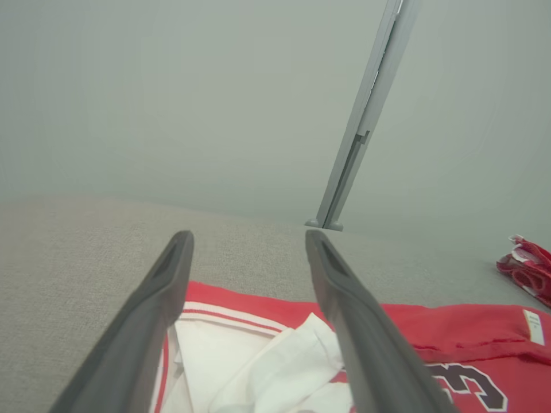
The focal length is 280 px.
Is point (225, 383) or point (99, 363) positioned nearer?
point (99, 363)

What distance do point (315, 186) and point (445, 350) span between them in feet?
1.72

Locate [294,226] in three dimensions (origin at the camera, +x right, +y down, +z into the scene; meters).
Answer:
(0.028, 0.033, 0.451)

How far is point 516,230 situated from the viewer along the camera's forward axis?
869mm

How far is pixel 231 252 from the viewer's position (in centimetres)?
34.4

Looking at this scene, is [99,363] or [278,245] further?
[278,245]

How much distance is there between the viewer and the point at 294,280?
319mm

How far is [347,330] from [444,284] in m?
0.39

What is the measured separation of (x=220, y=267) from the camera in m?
0.31

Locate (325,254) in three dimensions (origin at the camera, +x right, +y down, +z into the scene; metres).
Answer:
(0.015, 0.016, 0.092)

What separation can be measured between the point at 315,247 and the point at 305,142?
0.62 metres

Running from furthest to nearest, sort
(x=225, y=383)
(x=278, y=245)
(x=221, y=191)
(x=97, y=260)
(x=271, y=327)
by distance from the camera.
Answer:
(x=221, y=191) → (x=278, y=245) → (x=97, y=260) → (x=271, y=327) → (x=225, y=383)

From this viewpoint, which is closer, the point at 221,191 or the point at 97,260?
the point at 97,260

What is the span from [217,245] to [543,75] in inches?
33.16

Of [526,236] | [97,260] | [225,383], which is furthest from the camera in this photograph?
[526,236]

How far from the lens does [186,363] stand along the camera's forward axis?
7.05 inches

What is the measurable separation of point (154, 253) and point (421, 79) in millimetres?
671

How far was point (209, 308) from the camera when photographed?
0.22 metres

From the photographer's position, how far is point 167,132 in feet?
2.05

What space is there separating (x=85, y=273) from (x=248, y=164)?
0.47m

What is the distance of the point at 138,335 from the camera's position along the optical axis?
63mm

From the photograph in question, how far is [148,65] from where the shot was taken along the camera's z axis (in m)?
0.55

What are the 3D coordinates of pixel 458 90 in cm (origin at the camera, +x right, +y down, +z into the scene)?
(42.0, -26.8, 67.4)
